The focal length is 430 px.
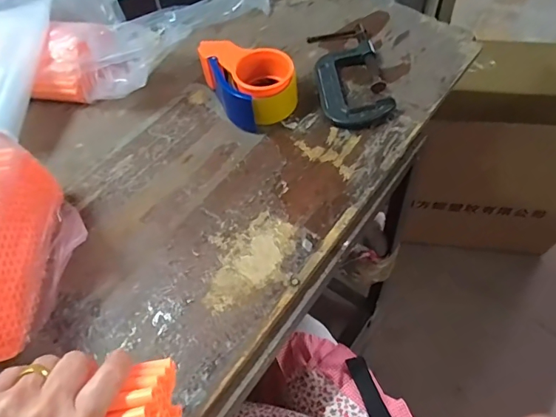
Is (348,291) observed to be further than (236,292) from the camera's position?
Yes

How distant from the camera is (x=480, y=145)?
39.35 inches

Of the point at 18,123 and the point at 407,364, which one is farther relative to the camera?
the point at 407,364

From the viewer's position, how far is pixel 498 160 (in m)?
1.009

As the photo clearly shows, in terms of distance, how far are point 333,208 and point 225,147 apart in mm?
170

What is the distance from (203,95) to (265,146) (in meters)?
0.133

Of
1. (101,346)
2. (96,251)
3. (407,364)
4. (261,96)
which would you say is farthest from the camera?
(407,364)

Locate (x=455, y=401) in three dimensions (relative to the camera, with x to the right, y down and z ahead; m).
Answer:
(0.448, 0.487, 1.092)

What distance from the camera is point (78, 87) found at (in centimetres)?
59.9

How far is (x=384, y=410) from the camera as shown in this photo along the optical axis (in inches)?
19.37

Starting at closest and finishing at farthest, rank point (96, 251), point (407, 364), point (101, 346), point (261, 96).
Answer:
point (101, 346) → point (96, 251) → point (261, 96) → point (407, 364)

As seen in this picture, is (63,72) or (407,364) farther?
(407,364)

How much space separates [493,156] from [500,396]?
1.966ft

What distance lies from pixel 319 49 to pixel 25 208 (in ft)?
1.485

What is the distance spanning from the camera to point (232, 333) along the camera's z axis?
0.434 m

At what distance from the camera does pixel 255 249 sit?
19.07 inches

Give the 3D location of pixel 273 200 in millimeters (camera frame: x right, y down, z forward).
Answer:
(-5, -9, 515)

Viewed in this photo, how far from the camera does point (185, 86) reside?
0.641 meters

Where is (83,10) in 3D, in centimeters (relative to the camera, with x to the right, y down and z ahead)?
(-29.9, -30.4, 66.3)

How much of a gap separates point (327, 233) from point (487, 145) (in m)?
0.684

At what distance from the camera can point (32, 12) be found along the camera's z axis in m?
0.610

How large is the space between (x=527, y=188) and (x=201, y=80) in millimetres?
829

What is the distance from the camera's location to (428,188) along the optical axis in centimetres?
111.5
